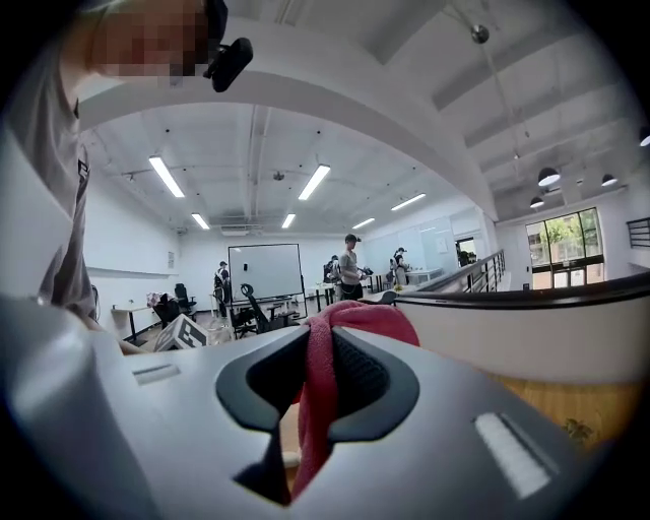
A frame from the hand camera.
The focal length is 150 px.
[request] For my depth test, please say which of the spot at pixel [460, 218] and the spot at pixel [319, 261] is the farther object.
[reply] The spot at pixel [319, 261]
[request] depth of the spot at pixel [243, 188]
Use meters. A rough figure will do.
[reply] 3.4 m
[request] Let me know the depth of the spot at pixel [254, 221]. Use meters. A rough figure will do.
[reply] 5.3 m
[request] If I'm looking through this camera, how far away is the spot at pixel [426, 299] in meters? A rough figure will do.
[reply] 0.6 m
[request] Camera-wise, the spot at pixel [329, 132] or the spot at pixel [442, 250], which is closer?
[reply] The spot at pixel [329, 132]
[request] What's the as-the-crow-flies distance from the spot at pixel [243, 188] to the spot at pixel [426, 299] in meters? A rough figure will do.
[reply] 4.2 m
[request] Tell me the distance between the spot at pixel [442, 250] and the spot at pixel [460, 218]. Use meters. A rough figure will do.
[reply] 1.2 m
